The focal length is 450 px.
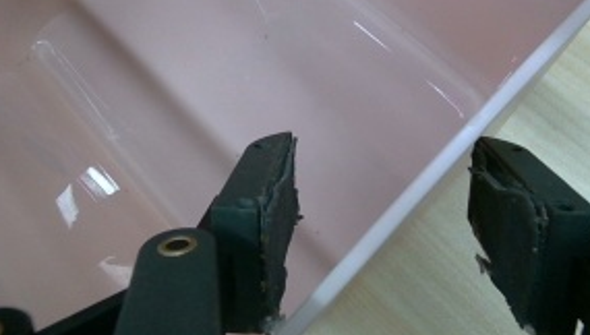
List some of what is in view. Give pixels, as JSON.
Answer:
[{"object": "box wall", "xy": [444, 151]}]

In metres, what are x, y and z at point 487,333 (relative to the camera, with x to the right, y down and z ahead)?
(0.076, 0.066, 0.174)

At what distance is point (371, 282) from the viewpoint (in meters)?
0.186

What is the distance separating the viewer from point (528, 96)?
20.0 cm

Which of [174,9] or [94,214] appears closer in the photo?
[94,214]

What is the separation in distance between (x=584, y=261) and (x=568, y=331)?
1.3 centimetres

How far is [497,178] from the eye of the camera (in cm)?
8.4

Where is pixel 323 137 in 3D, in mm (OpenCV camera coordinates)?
(14, -14, 207)

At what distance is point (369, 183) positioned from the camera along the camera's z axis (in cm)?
19.8

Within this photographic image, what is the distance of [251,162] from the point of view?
3.54 inches

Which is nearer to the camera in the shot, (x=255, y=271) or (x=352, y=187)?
(x=255, y=271)

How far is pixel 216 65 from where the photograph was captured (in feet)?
0.742

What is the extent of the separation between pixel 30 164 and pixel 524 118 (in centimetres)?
23.2

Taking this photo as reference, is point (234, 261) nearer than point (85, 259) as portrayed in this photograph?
Yes

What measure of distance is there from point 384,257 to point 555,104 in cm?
10.8

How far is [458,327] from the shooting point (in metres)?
0.176

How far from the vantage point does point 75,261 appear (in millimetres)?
208

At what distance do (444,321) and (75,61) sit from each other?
0.216 metres
